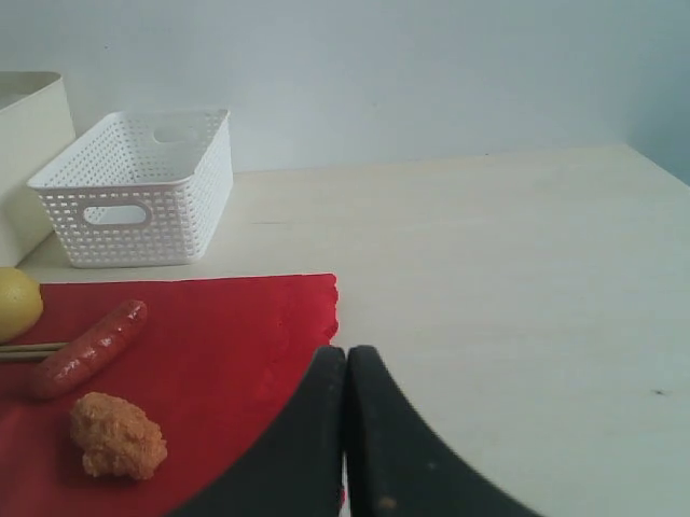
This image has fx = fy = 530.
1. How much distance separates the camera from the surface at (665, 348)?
about 38.8 cm
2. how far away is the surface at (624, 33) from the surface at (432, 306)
about 43.7 cm
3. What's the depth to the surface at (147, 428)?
about 32.1 cm
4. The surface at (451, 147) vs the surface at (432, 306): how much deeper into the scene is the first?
about 25.6 cm
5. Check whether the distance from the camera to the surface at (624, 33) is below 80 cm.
yes
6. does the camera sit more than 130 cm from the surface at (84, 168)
no
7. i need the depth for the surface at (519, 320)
about 42.0 cm
